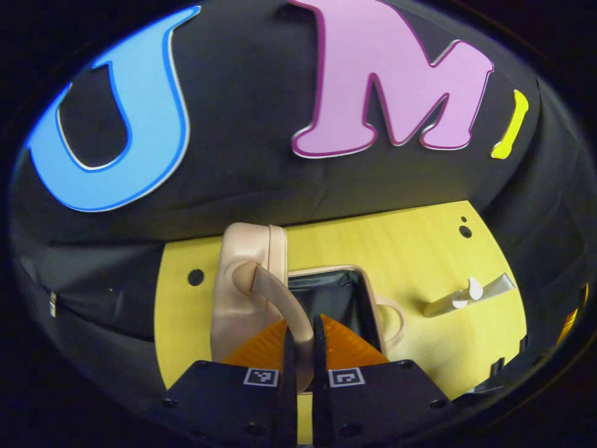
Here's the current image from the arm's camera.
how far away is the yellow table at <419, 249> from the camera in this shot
18.9 inches

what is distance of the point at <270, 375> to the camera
2.4 inches

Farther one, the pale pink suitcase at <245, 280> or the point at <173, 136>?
the point at <173, 136>

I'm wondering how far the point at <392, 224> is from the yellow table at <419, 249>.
4.6 inches

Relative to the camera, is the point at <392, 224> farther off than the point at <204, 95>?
yep

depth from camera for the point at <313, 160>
11.3 inches

